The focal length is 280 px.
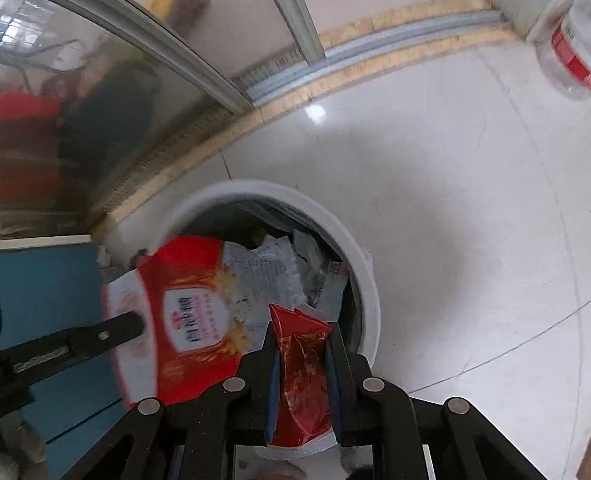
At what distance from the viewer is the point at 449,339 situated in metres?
0.422

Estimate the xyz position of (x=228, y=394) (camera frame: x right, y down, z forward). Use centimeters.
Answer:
(-1.9, 4.3, 6.9)

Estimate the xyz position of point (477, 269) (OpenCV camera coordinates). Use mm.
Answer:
(312, 46, 409)

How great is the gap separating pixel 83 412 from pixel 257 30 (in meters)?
0.730

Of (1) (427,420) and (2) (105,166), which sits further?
(2) (105,166)

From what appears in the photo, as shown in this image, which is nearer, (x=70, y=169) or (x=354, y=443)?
(x=354, y=443)

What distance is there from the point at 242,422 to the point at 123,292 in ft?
0.600

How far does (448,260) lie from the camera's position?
1.393 ft

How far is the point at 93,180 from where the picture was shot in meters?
0.513

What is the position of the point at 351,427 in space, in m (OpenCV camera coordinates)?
(0.015, 0.050, 0.062)

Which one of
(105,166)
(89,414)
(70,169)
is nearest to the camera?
(89,414)

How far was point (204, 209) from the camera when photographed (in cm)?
25.8

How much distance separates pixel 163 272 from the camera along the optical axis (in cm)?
19.8

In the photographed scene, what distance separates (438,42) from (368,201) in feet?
1.255

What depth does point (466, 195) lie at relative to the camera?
413 mm

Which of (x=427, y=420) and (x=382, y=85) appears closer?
(x=427, y=420)

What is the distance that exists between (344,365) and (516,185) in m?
0.504

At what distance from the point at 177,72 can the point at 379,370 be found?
0.597 metres

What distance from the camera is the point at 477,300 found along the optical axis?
0.409m

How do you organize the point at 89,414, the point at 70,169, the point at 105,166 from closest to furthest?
the point at 89,414 → the point at 70,169 → the point at 105,166

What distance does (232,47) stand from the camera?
386 mm

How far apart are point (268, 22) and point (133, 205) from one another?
50.5 centimetres

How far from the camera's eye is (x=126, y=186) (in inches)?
23.29
